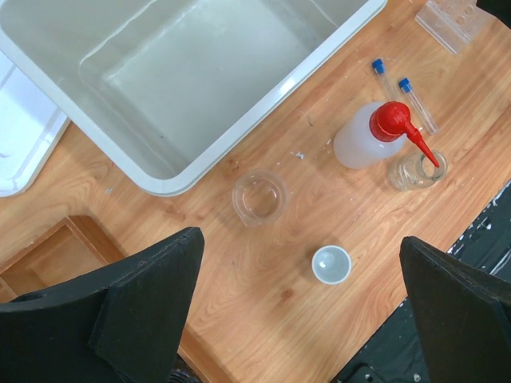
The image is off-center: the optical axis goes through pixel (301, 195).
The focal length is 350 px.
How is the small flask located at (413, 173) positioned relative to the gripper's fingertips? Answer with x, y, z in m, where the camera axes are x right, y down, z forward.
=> 0.128, -0.043, 0.240
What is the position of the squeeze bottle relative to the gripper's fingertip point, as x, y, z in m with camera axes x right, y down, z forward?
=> 0.066, -0.072, 0.185
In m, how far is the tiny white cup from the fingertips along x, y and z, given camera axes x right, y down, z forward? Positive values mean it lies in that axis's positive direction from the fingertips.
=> 0.036, 0.060, 0.258
